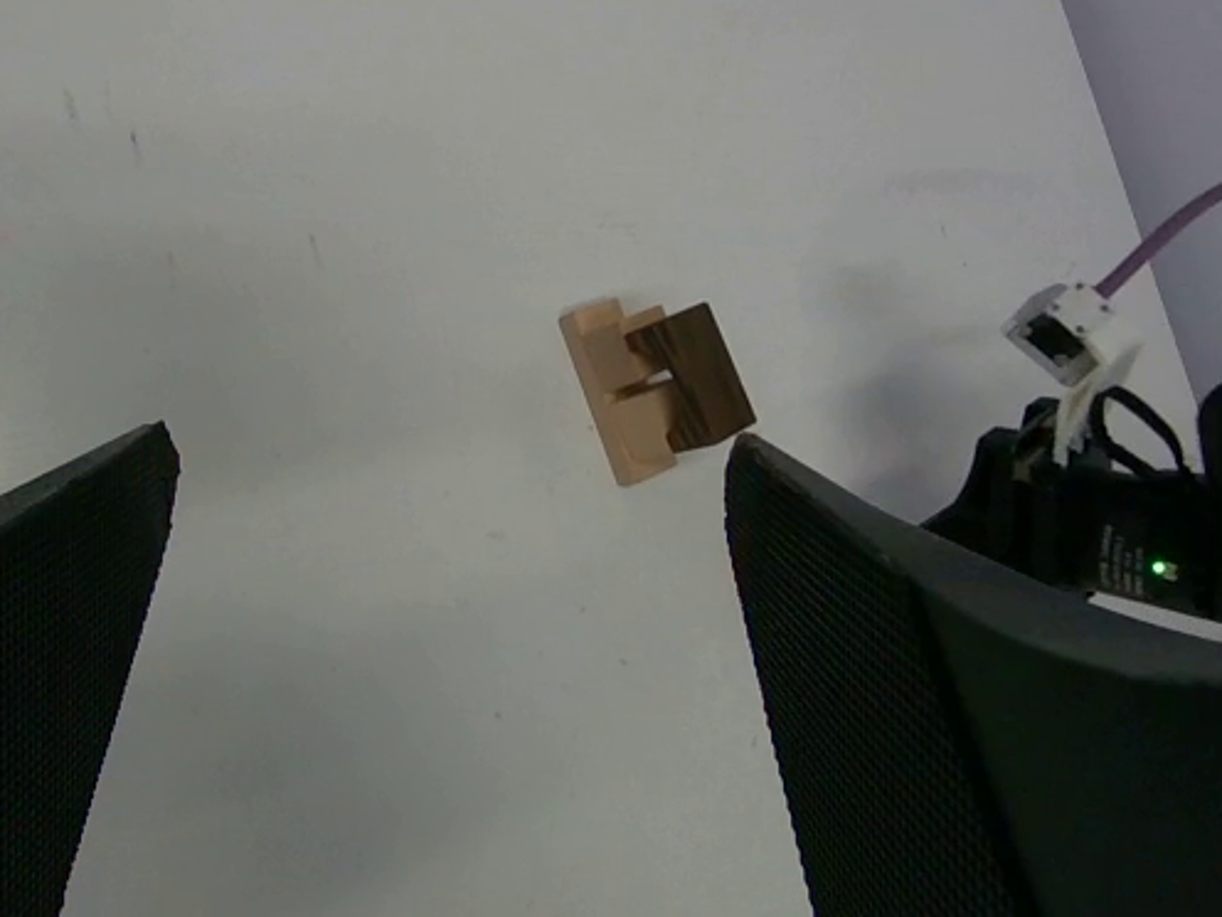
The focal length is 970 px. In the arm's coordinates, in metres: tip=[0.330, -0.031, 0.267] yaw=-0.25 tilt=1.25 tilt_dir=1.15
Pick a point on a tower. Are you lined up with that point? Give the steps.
Tower: at (656, 390)
Where the gripper would land if it went straight down: (152, 569)
Error right in the image ≈ 0.207 m
Error up in the image ≈ 0.088 m
Image right, in the arm's axes = (cos(yaw), sin(yaw)) = (cos(-0.25), sin(-0.25)) = (0.969, -0.247)
Image up, in the arm's axes = (-sin(yaw), cos(yaw)) = (0.247, 0.969)
Move = error right × image right + error up × image up = 0.207 × (0.969, -0.247) + 0.088 × (0.247, 0.969) = (0.222, 0.034) m
New position = tip + move = (0.330, -0.031) + (0.222, 0.034) = (0.552, 0.003) m
Distance to move = √(0.222² + 0.034²) = 0.225 m
Lined up (within 0.02 m)? 0.225 ≥ 0.02, so no
